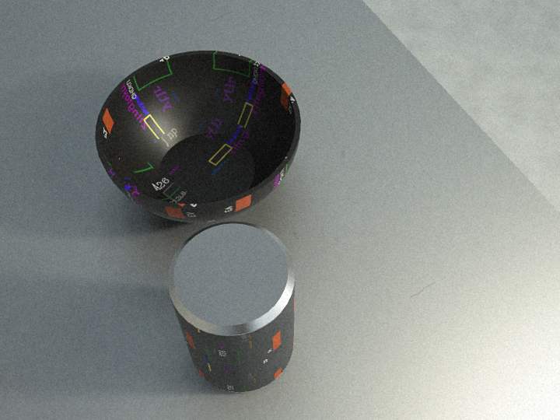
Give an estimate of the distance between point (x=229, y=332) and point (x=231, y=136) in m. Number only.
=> 0.242
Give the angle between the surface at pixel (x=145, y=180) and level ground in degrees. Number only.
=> 47
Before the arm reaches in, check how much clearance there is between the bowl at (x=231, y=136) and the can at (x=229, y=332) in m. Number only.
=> 0.038
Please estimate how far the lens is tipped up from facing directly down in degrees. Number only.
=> 33
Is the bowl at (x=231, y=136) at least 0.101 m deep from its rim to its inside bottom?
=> no
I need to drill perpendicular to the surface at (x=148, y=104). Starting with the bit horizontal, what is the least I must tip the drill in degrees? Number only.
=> 28
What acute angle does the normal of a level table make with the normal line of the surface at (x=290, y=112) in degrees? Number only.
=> 80
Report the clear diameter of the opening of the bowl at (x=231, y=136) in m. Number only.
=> 0.147
